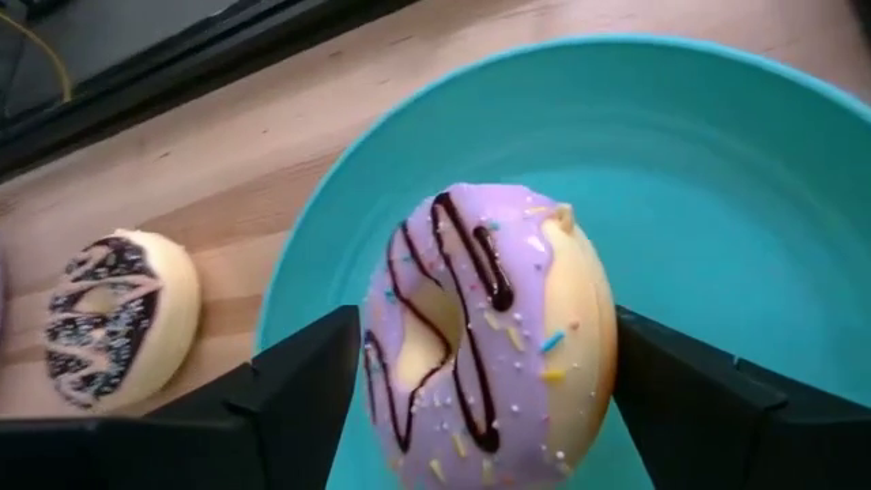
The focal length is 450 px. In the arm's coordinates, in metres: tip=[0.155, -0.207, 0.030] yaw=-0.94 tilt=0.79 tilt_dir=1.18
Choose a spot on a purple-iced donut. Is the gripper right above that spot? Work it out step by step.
Purple-iced donut: pixel (477, 327)
Spot straight below the gripper: (486, 322)
Gap right in the image ≈ 0.008 m, ignoring height (the point only appears left of the landing spot because of the viewpoint)
Gap up in the image ≈ -0.005 m
Image right, in the arm's axes = (cos(yaw), sin(yaw)) = (cos(-0.94), sin(-0.94)) = (0.590, -0.808)
Image up, in the arm's axes = (-sin(yaw), cos(yaw)) = (0.808, 0.590)
Move = gap right · image right + gap up · image up = 0.008 · (0.590, -0.808) + (-0.005) · (0.808, 0.590) = (0.001, -0.009) m
Target = tip + move = (0.155, -0.207) + (0.001, -0.009) = (0.156, -0.216) m
Distance to move = √(0.001² + (-0.009)²) = 0.009 m
Lined up (within 0.02 m)? 0.009 < 0.02, so yes
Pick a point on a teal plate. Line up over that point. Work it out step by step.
Teal plate: pixel (708, 177)
Spot straight below the gripper: (486, 322)
Gap right in the image ≈ 0.055 m
Gap up in the image ≈ 0.042 m
Image right, in the arm's axes = (cos(yaw), sin(yaw)) = (cos(-0.94), sin(-0.94)) = (0.590, -0.808)
Image up, in the arm's axes = (-sin(yaw), cos(yaw)) = (0.808, 0.590)
Move = gap right · image right + gap up · image up = 0.055 · (0.590, -0.808) + 0.042 · (0.808, 0.590) = (0.066, -0.020) m
Target = tip + move = (0.155, -0.207) + (0.066, -0.020) = (0.221, -0.227) m
Distance to move = √(0.066² + (-0.020)²) = 0.069 m
Lined up before moving (within 0.02 m)? 0.069 ≥ 0.02, so no
